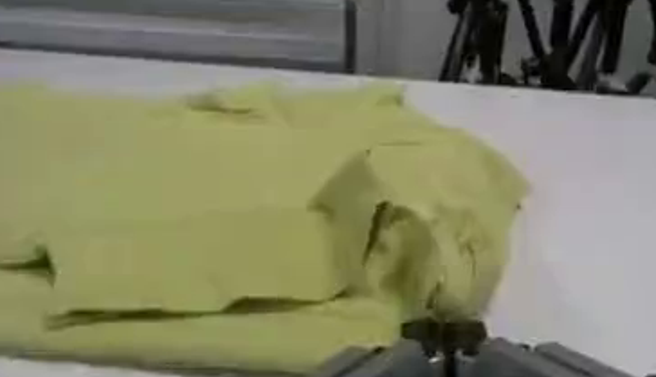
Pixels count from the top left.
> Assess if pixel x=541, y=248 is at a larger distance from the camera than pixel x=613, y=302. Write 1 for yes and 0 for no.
1
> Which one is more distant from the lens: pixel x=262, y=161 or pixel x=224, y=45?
pixel x=224, y=45
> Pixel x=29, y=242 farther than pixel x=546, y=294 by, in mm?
51 millimetres
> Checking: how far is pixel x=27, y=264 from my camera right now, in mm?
310 millimetres
